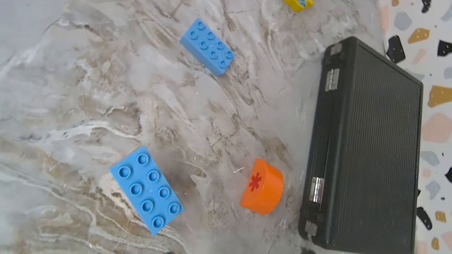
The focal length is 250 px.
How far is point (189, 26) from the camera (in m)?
0.324
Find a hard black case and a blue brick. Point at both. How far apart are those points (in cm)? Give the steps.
Hard black case: pixel (358, 207), depth ≈ 36.6 cm
Blue brick: pixel (139, 178), depth ≈ 21.0 cm
Difference in the image plane ≈ 26.2 cm
Depth difference = 36.6 - 21.0 = 15.6 cm
Straight-line distance = √(difference in the image plane² + depth difference²) = √(26.2² + 15.6²) = 30.5 cm
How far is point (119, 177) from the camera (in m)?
0.199
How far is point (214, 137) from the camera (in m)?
0.330
